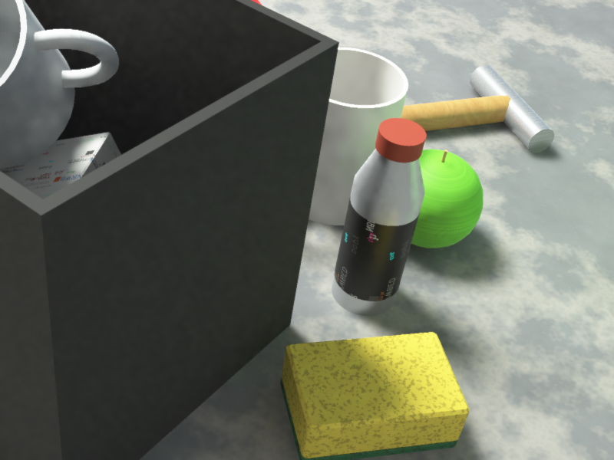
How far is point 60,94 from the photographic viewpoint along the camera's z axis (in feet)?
1.65

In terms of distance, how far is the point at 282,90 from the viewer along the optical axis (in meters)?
0.44

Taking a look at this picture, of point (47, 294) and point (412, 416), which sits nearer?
point (47, 294)

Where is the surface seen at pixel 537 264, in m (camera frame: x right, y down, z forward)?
(0.180, 0.027, 0.694)

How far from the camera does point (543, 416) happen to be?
1.902 ft

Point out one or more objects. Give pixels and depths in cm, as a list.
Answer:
- mug (41, 80): 47.4 cm
- bottle (381, 220): 57.0 cm
- sponge (371, 397): 52.6 cm

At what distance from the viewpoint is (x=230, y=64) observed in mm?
516

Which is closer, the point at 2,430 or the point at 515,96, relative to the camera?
the point at 2,430

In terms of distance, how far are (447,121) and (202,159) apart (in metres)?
0.43

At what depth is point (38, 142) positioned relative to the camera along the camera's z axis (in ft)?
1.67

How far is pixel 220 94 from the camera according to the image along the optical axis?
0.53 metres

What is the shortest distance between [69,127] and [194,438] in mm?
254

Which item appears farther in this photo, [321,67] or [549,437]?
[549,437]

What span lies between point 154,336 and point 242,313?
0.283 ft

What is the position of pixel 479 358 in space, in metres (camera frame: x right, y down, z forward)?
(0.119, 0.089, 0.611)

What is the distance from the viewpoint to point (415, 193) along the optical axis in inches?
22.30

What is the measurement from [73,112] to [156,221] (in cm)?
26.1

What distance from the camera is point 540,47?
3.180ft
